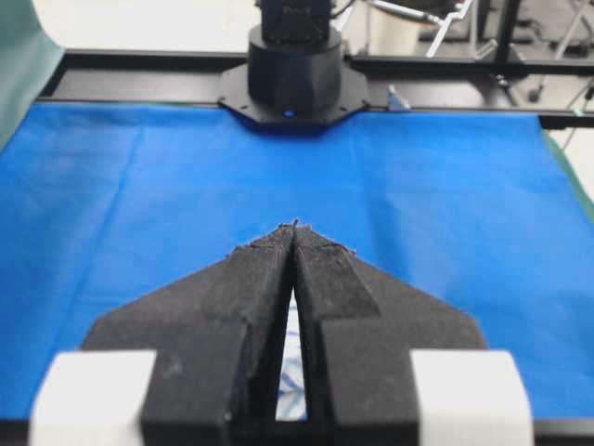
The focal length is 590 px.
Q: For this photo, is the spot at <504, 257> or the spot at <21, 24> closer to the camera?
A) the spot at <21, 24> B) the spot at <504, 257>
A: B
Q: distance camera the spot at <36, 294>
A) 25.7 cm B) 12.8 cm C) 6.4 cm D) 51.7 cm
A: D
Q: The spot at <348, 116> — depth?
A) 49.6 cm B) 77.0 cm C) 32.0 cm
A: B
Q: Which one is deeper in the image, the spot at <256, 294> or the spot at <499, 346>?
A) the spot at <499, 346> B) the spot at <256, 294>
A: A
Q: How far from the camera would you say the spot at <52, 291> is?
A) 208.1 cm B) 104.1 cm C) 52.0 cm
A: C
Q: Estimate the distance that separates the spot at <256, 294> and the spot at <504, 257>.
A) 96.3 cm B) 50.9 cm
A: B
